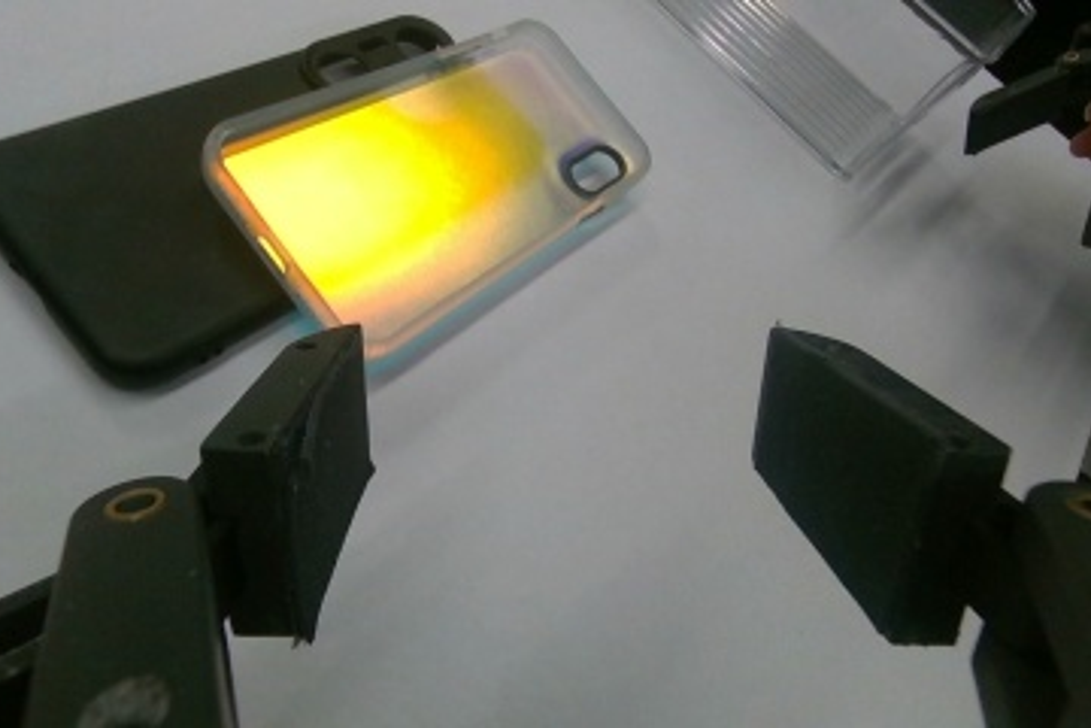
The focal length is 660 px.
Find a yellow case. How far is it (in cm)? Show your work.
Location: (431, 183)
Endpoints: (366, 77), (509, 280)
Apparent size = √((509 - 366)² + (280 - 77)²) = 248 px
True size ≈ 7.9 cm
Distance from the camera = focal length × true size / apparent size = 660 × 7.9 / 248 = 21.0 cm
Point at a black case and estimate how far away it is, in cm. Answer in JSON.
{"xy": [113, 229], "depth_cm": 16.6}
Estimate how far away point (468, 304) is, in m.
0.21
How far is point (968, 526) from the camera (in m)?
0.07
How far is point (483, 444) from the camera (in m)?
0.19
